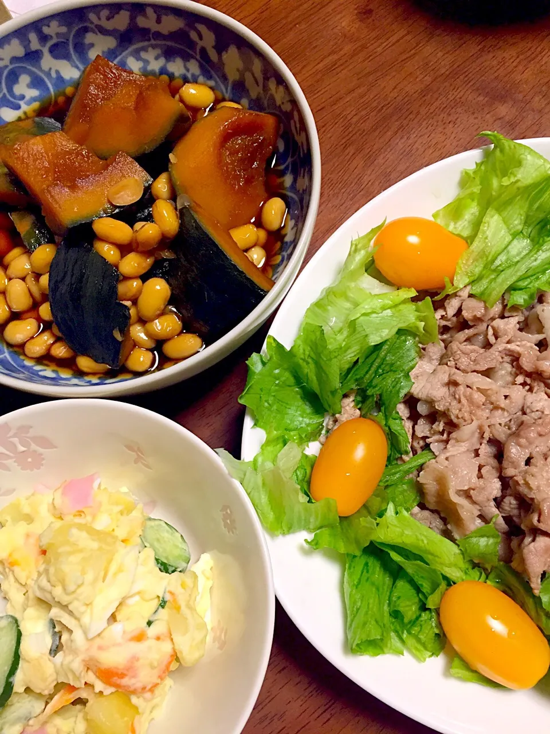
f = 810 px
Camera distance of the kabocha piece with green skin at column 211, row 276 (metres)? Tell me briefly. 0.253m or so.
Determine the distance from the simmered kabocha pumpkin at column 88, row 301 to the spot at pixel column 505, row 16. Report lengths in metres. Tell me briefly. I get 0.199m.
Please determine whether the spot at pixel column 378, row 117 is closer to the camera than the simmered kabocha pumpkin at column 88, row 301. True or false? False
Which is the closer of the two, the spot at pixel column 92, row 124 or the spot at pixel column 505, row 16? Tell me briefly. I'd say the spot at pixel column 92, row 124.
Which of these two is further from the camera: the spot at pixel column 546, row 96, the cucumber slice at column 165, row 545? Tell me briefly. The spot at pixel column 546, row 96 is farther.
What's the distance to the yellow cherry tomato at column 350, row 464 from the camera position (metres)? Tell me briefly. Its depth is about 0.253m.
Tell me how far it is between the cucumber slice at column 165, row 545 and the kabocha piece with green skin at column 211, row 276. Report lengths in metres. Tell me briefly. Best guess: 0.084m.
